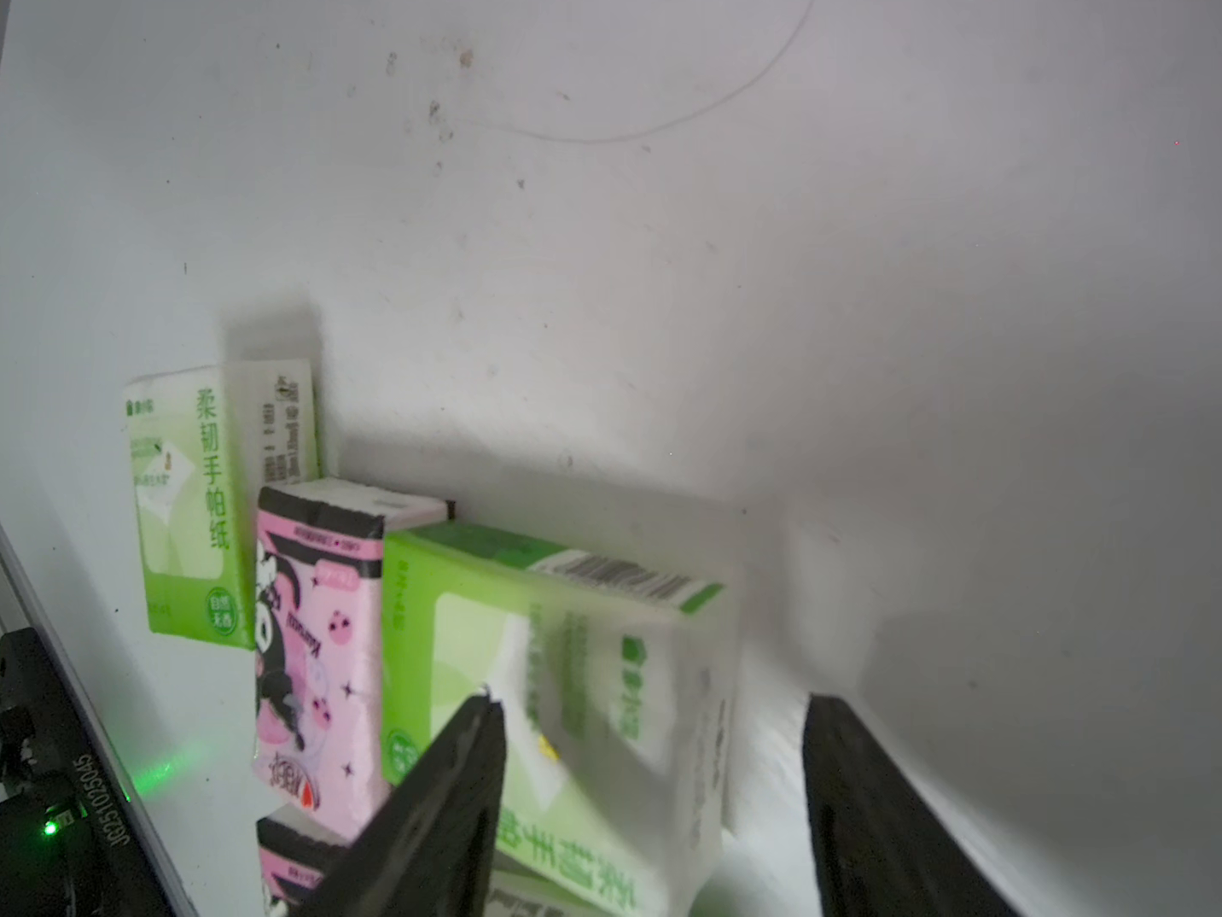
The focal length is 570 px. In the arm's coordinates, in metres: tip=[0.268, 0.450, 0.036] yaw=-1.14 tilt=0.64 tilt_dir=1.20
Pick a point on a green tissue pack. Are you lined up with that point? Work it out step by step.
Green tissue pack: at (600, 645)
Spot straight below the gripper: (640, 730)
Offset right in the picture ≈ -0.007 m
Offset up in the picture ≈ 0.013 m
Picture right, in the arm's axes = (cos(yaw), sin(yaw)) = (cos(-1.14), sin(-1.14)) = (0.418, -0.909)
Picture up, in the arm's axes = (-sin(yaw), cos(yaw)) = (0.909, 0.418)
Move = offset right * picture right + offset up * picture up = -0.007 * (0.418, -0.909) + 0.013 * (0.909, 0.418) = (0.009, 0.012) m
Goal = tip + move = (0.268, 0.450) + (0.009, 0.012) = (0.277, 0.462) m
Distance to move = sqrt(0.009^2 + 0.012^2) = 0.015 m
Lined up (within 0.02 m)? 0.015 < 0.02, so yes
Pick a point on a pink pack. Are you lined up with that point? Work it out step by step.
Pink pack: at (327, 520)
Spot straight below the gripper: (640, 730)
Offset right in the picture ≈ -0.080 m
Offset up in the picture ≈ 0.026 m
Picture right, in the arm's axes = (cos(yaw), sin(yaw)) = (cos(-1.14), sin(-1.14)) = (0.418, -0.909)
Picture up, in the arm's axes = (-sin(yaw), cos(yaw)) = (0.909, 0.418)
Move = offset right * picture right + offset up * picture up = -0.080 * (0.418, -0.909) + 0.026 * (0.909, 0.418) = (-0.010, 0.084) m
Goal = tip + move = (0.268, 0.450) + (-0.010, 0.084) = (0.258, 0.534) m
Distance to move = sqrt((-0.010)^2 + 0.084^2) = 0.085 m
Lined up (within 0.02 m)? 0.085 >= 0.02, so no
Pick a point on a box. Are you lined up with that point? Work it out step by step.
Box: at (219, 423)
Spot straight below the gripper: (640, 730)
Offset right in the picture ≈ -0.121 m
Offset up in the picture ≈ 0.045 m
Picture right, in the arm's axes = (cos(yaw), sin(yaw)) = (cos(-1.14), sin(-1.14)) = (0.418, -0.909)
Picture up, in the arm's axes = (-sin(yaw), cos(yaw)) = (0.909, 0.418)
Move = offset right * picture right + offset up * picture up = -0.121 * (0.418, -0.909) + 0.045 * (0.909, 0.418) = (-0.010, 0.129) m
Goal = tip + move = (0.268, 0.450) + (-0.010, 0.129) = (0.258, 0.579) m
Distance to move = sqrt((-0.010)^2 + 0.129^2) = 0.129 m
Lined up (within 0.02 m)? 0.129 >= 0.02, so no
